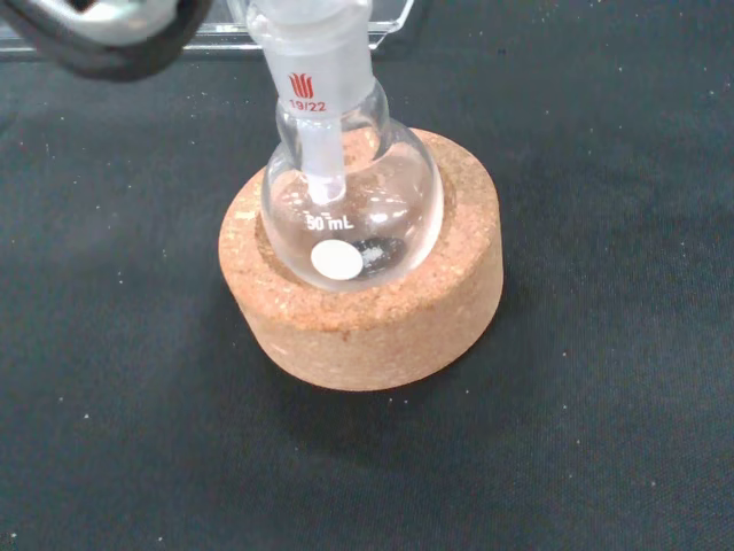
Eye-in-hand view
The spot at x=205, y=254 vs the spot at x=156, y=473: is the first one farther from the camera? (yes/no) yes
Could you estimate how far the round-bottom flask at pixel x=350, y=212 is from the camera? about 16.7 centimetres
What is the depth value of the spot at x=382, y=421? about 18.3 centimetres
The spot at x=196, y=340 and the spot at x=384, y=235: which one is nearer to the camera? the spot at x=384, y=235
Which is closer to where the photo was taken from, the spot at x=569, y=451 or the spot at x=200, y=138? the spot at x=569, y=451
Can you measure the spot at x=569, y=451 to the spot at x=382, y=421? about 4.7 centimetres
